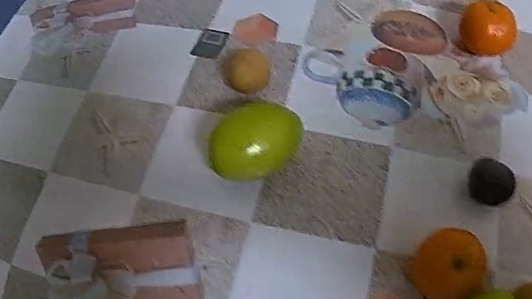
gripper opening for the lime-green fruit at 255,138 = 4.6 cm
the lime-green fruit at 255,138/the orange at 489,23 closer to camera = the lime-green fruit
